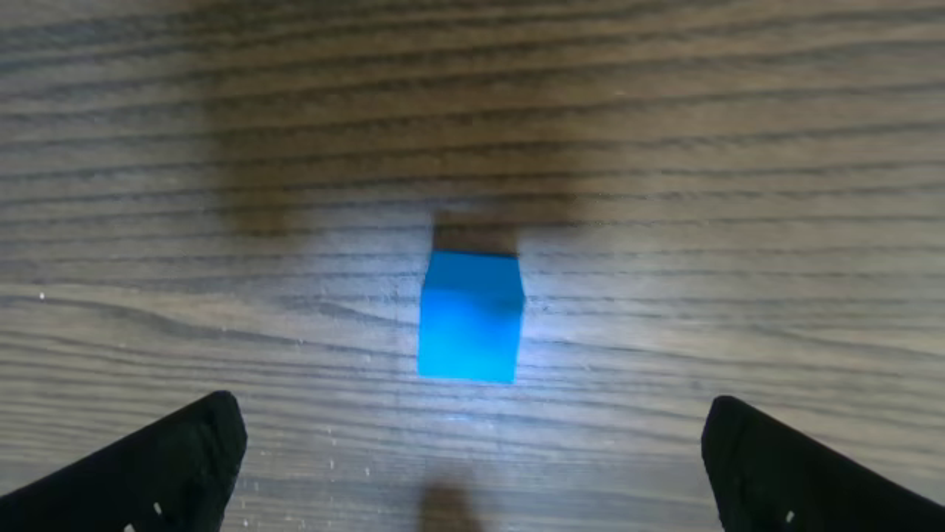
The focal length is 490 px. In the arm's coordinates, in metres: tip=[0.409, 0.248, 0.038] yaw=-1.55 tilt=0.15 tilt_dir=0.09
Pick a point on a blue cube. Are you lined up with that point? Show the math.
Blue cube: at (474, 296)
Spot straight below the gripper: (474, 349)
Gap right in the image ≈ -0.001 m
Gap up in the image ≈ 0.015 m
Image right, in the arm's axes = (cos(yaw), sin(yaw)) = (cos(-1.55), sin(-1.55)) = (0.021, -1.000)
Image up, in the arm's axes = (-sin(yaw), cos(yaw)) = (1.000, 0.021)
Move = gap right · image right + gap up · image up = -0.001 · (0.021, -1.000) + 0.015 · (1.000, 0.021) = (0.015, 0.001) m
Goal = tip + move = (0.409, 0.248) + (0.015, 0.001) = (0.424, 0.249) m
Distance to move = √(0.015² + 0.001²) = 0.015 m
Lined up (within 0.02 m)? 0.015 < 0.02, so yes
